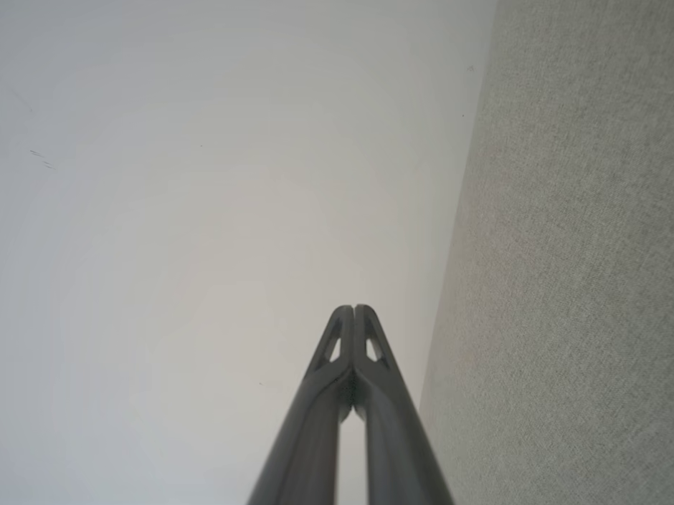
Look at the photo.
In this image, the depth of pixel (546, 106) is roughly 20.6 cm.
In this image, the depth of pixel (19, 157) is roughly 57.7 cm.
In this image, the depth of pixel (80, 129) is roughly 55.7 cm.
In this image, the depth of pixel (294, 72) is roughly 52.3 cm.
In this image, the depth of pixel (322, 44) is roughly 50.3 cm.
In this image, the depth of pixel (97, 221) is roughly 63.4 cm.
